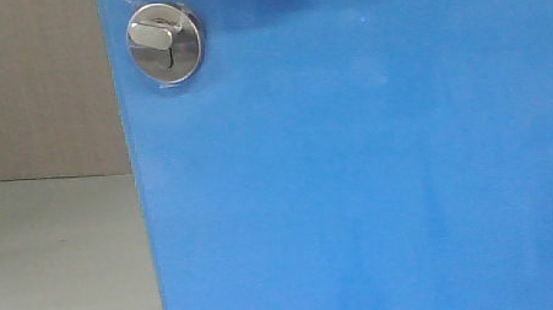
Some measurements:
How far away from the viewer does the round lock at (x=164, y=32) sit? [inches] Around 15.2 in
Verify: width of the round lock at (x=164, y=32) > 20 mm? Yes
